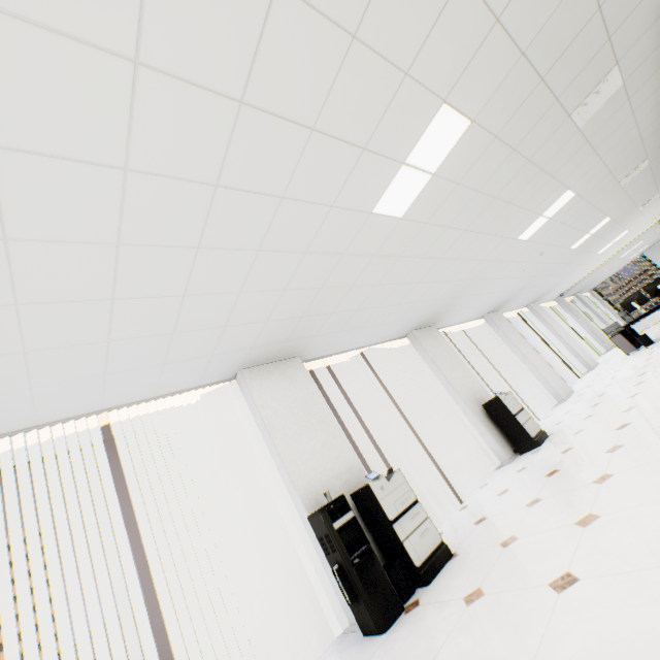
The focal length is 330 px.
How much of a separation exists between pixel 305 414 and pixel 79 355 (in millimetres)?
2584

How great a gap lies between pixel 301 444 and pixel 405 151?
3.32m

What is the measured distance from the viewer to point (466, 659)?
194 cm

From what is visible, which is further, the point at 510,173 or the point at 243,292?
the point at 510,173

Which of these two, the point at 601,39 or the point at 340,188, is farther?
the point at 601,39

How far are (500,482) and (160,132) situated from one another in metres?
5.90

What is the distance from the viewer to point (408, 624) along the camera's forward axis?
2.72 m

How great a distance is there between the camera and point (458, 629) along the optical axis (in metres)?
2.25

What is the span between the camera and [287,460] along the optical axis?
3.84m

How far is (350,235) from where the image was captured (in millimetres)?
3205

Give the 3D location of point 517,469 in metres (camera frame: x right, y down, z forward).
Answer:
(2.93, 2.19, 5.16)

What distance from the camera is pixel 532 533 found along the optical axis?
2896mm

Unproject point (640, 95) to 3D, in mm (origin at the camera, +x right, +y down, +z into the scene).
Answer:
(3734, -2817, 3963)

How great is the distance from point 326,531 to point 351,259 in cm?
276

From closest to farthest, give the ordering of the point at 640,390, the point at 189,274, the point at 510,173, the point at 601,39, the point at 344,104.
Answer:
the point at 344,104
the point at 189,274
the point at 601,39
the point at 510,173
the point at 640,390

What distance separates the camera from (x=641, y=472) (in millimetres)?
2740

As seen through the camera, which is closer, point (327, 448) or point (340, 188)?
point (340, 188)

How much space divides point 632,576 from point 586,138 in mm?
4680

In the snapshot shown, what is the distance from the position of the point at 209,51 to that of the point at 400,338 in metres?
6.04

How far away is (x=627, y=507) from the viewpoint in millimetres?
2393

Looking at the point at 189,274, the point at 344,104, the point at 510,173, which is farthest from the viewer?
the point at 510,173

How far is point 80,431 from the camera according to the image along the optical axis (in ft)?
11.6

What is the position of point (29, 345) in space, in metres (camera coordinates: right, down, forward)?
(-2.10, 0.11, 2.30)
